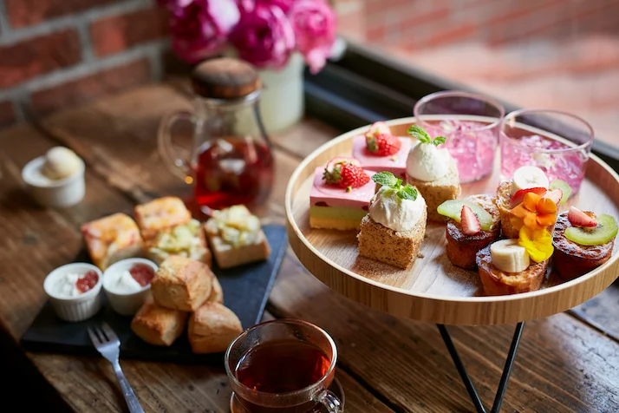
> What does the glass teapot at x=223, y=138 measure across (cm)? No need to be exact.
~11 centimeters
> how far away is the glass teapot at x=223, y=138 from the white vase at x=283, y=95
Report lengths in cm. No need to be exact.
~16 centimeters
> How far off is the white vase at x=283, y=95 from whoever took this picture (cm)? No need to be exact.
~124 centimeters
